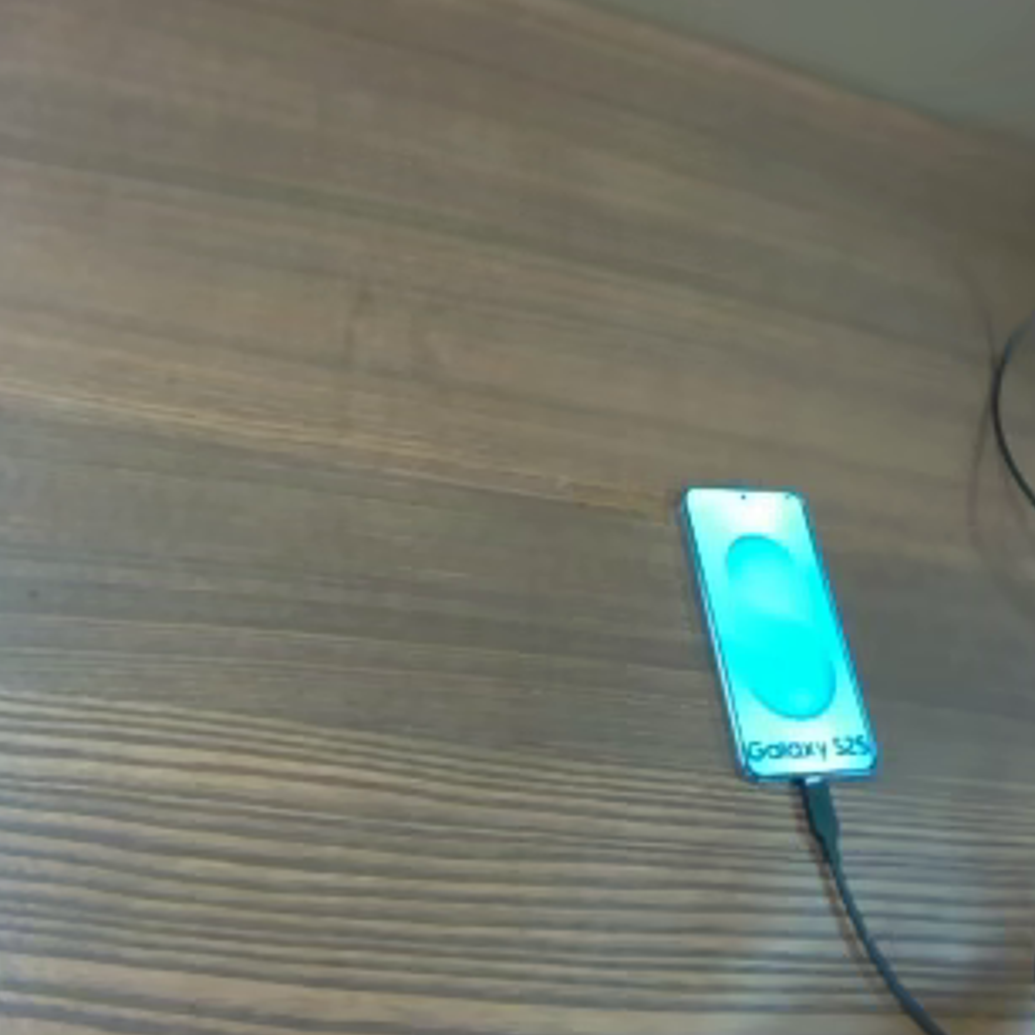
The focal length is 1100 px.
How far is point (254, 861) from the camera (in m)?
0.387
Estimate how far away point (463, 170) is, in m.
0.590
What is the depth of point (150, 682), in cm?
40.4
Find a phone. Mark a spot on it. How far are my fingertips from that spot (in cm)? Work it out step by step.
Where the fingertips would meet: at (511, 929), depth ≈ 9.5 cm
Phone: at (800, 729), depth ≈ 48.6 cm
Ahead = object depth − fingertip depth = 48.6 − 9.5 = 39.1 cm
Right of the fingertips ≈ 12.5 cm
Down from the fingertips ≈ 5.0 cm
Distance = √(ahead² + right² + down²) = √(39.1² + 12.5² + 5.0²) = 41.4 cm
